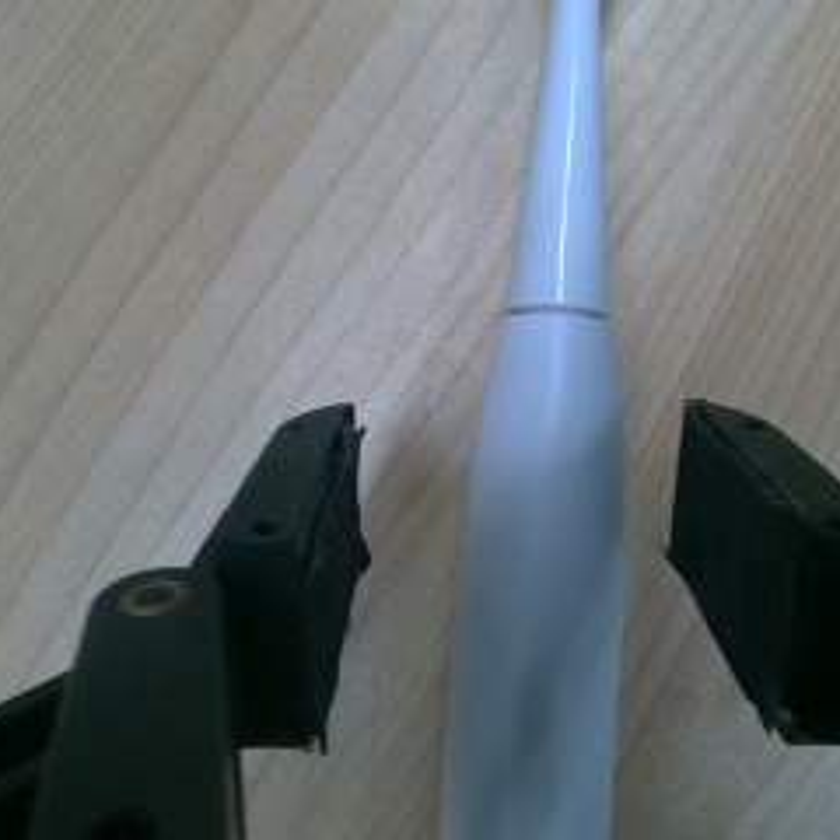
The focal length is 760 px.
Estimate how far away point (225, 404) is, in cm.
13.1
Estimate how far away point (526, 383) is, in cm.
10.7
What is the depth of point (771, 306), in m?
0.126
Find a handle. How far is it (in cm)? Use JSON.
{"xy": [540, 526], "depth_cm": 9.5}
